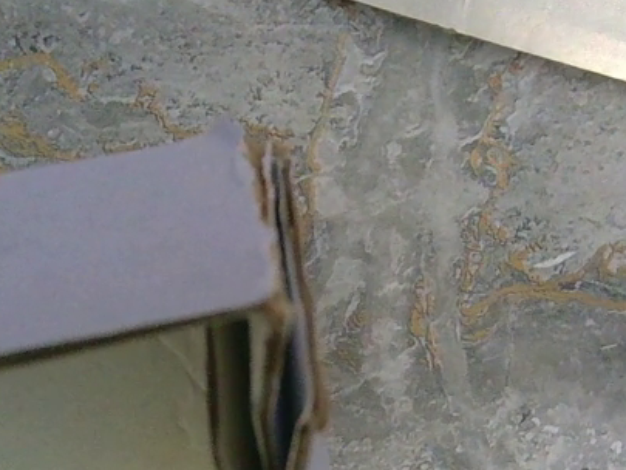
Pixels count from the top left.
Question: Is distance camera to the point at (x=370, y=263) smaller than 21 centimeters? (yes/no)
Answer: yes

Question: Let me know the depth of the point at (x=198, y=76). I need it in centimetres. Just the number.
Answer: 12.9

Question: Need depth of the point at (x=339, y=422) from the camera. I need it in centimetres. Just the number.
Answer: 13.6

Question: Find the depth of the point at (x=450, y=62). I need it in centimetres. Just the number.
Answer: 13.6

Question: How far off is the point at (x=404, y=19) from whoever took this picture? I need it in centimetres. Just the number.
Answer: 13.4

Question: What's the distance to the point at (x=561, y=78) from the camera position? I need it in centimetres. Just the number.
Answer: 13.9

